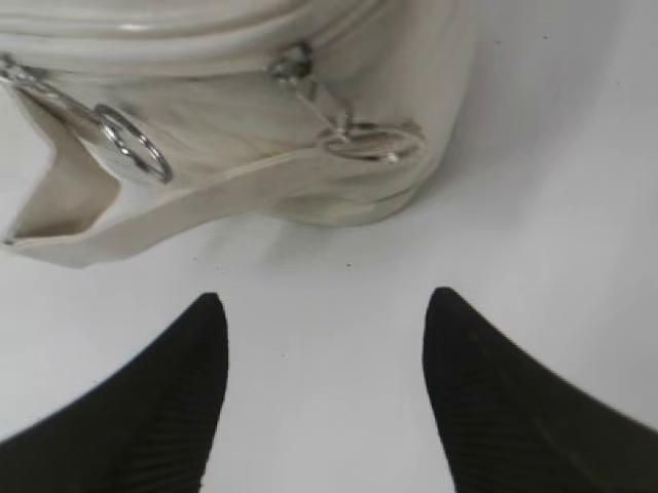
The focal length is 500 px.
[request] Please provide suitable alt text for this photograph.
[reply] Two dark gripper fingers point towards a cream-coloured item with a strap and metal rings on a pale surface.
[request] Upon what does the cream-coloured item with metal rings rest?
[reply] The cream-coloured item rests on a plain, pale surface.
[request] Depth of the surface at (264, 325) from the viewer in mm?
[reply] 202mm
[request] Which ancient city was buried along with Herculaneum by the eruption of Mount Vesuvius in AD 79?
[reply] The Roman city of Pompeii was buried along with Herculaneum.
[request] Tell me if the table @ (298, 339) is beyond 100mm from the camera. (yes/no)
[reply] yes
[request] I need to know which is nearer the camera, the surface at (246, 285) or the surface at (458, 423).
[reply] the surface at (458, 423)
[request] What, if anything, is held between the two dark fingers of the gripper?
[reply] Nothing is held between the two dark fingers of the gripper.
